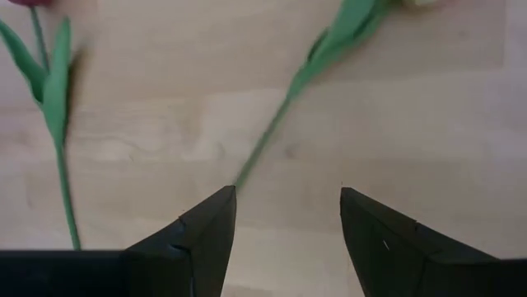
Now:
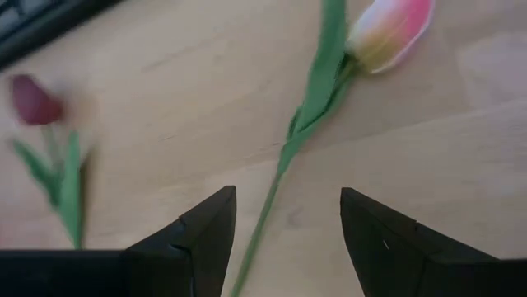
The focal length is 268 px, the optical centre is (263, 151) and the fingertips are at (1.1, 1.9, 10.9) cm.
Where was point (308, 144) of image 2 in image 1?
[323, 75]
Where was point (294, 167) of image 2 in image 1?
[302, 98]
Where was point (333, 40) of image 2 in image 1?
out of view
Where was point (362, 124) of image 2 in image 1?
[385, 64]
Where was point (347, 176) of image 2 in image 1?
[356, 118]
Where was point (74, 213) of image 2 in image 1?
[59, 112]
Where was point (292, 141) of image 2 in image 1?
[310, 64]
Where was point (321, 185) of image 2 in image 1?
[327, 122]
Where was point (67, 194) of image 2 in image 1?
[53, 90]
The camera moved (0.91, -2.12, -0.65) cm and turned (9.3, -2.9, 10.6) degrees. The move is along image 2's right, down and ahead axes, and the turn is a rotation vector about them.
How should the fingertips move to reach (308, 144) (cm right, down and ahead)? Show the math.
Same point in image 1: (323, 75)
Lens distortion: small
Corrected for the turn = (323, 75) rotated by (-9.3, 2.9, -10.6) degrees = (324, 109)
Shift in y = 109 - 144 = -35 px
Pixels from centre = 109 - 151 = -42 px
Depth = (focal length · move down - pixels from centre · move ahead) / shift = (268 · (-2.12) - (-42) · (-0.65)) / (-35) = (-568.16 - 27.3) / (-35) = -595.46 / (-35) = 17.0 cm
Right of the camera = (x - centre x) · depth / focal length = (308 - 263) · 17.0 / 268 = 2.9 cm
Down from the camera = (y - centre y) · depth / focal length = (144 - 151) · 17.0 / 268 = -0.4 cm
From the fingertips = (right, down, depth) - fingertips = (2.9, -0.4, 17.0) - (1.1, 1.9, 10.9) = (1.8, -2.3, 6.1) cm
Would the fingertips close on that exact spot? no
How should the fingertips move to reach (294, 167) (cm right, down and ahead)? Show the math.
Same point in image 1: (302, 98)
Lens distortion: small
Corrected for the turn = (302, 98) rotated by (-9.3, 2.9, -10.6) degrees = (309, 134)
Shift in y = 134 - 167 = -33 px
Pixels from centre = 134 - 151 = -17 px
Depth = (focal length · move down - pixels from centre · move ahead) / shift = (268 · (-2.12) - (-17) · (-0.65)) / (-33) = (-568.16 - 11.05) / (-33) = -579.21 / (-33) = 17.6 cm
Right of the camera = (x - centre x) · depth / focal length = (294 - 263) · 17.6 / 268 = 2.0 cm
Down from the camera = (y - centre y) · depth / focal length = (167 - 151) · 17.6 / 268 = 1.1 cm
From the fingertips = (right, down, depth) - fingertips = (2.0, 1.1, 17.6) - (1.1, 1.9, 10.9) = (0.9, -0.8, 6.7) cm
Would the fingertips close on that exact spot? no
